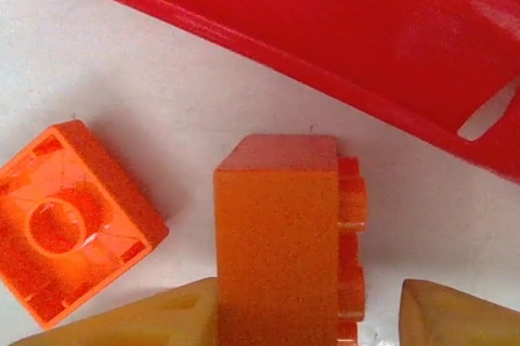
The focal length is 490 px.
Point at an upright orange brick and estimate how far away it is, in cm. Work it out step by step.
Position in the image: (277, 265)
Edges: (218, 280), (364, 280)
Apparent size = 364 - 218 = 146 px
Real size ~ 2.4 cm
Distance = focal length * real size / apparent size = 490 * 2.4 / 146 = 8.1 cm
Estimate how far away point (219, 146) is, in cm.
10.7
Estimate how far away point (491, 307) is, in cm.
7.8
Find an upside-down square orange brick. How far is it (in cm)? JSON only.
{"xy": [54, 221], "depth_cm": 10.4}
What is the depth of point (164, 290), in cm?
11.4
